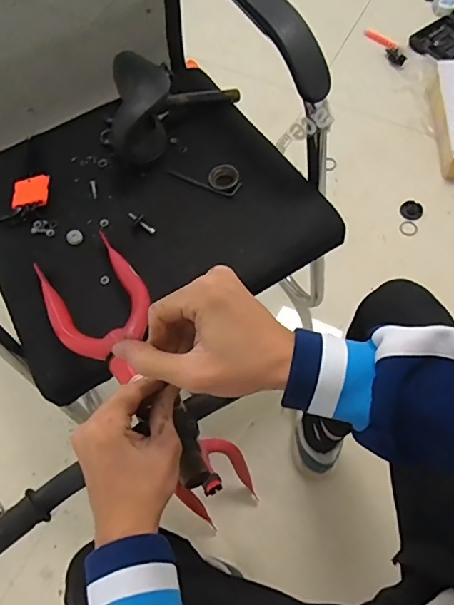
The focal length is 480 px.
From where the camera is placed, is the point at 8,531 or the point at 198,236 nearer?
the point at 8,531

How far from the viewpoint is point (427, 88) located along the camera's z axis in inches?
52.65

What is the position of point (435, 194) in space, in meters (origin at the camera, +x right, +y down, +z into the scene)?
(0.538, -0.279, 1.229)

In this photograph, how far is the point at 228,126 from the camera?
29.61 inches

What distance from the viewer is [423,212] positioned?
1213 mm

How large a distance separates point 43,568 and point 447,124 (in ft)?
4.52

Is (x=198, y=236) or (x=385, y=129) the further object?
(x=385, y=129)

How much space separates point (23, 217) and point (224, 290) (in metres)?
0.51

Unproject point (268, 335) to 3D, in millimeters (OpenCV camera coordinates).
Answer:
(27, 22, 318)

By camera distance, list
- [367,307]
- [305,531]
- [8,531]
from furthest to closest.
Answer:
[305,531], [367,307], [8,531]

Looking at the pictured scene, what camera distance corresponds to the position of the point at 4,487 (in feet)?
3.25

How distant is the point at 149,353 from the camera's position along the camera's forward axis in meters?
0.32

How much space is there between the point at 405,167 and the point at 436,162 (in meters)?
0.08

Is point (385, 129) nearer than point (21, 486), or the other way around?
point (21, 486)

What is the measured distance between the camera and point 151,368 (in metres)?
0.32

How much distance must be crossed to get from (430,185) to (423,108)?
252 millimetres

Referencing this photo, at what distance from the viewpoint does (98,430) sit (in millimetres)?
340

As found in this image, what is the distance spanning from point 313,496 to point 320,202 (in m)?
0.58

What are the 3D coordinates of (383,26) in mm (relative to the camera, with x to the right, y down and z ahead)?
(517, -912, 1573)

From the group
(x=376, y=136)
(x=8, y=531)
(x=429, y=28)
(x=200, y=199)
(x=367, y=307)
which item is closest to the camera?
(x=8, y=531)

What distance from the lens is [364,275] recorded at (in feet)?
4.07

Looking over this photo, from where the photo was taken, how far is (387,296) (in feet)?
1.99

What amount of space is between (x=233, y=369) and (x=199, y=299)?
52 millimetres
